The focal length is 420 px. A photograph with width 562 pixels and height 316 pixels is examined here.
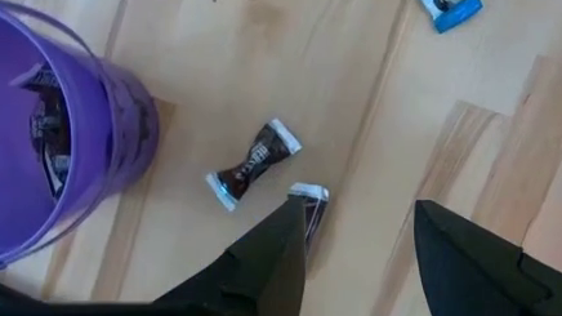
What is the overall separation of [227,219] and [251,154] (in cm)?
6.2

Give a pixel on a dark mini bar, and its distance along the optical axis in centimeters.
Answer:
(253, 161), 30.8 centimeters

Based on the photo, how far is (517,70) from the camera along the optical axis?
278 mm

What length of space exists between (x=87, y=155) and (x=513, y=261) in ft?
0.742

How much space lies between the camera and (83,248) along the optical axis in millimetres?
370

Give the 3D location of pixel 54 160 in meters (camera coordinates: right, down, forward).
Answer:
(-0.167, 0.002, 0.327)

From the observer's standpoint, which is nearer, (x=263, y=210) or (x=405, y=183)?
(x=405, y=183)

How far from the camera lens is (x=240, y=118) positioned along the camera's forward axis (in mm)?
328

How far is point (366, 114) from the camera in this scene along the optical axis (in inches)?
12.02

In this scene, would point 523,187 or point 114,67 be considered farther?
point 114,67

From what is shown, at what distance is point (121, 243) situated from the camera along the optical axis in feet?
1.185

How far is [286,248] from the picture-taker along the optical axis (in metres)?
0.078

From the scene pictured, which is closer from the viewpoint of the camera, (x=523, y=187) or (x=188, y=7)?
(x=523, y=187)

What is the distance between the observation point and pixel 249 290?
0.063m

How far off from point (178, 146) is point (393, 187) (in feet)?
0.563

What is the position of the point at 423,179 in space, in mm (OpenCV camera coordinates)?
(105, 16, 300)

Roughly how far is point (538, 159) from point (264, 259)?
0.279m

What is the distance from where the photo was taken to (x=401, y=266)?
1.018ft
